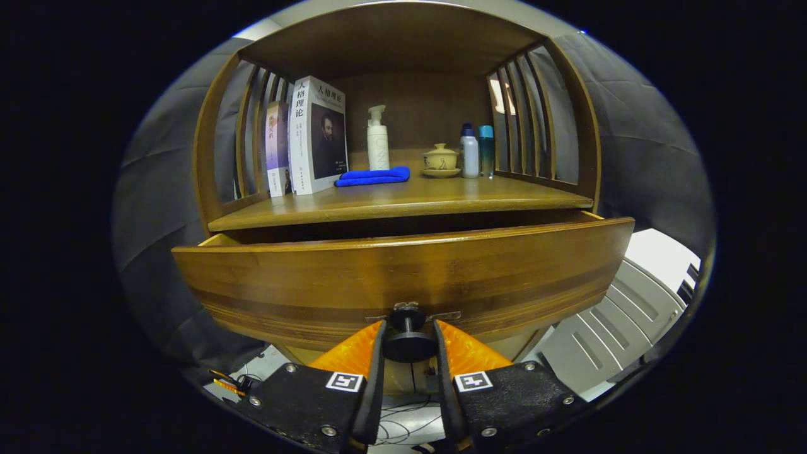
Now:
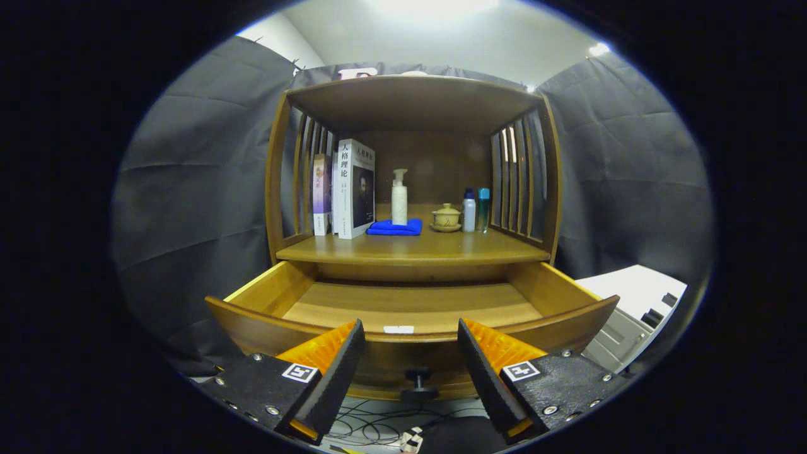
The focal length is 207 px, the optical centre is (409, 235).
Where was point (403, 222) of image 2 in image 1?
[384, 167]
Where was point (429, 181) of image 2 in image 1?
[416, 127]
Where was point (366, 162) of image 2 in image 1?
[332, 103]
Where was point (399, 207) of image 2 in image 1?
[377, 149]
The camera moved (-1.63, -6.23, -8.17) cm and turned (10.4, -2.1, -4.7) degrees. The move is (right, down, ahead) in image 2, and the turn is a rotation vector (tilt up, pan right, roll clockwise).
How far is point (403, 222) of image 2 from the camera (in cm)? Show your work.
Same point in image 1: (384, 167)
Lens distortion: too large to triangulate
Depth ≈ 58.3 cm
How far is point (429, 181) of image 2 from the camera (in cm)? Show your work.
Same point in image 1: (416, 127)
Lens distortion: too large to triangulate
Depth ≈ 66.5 cm
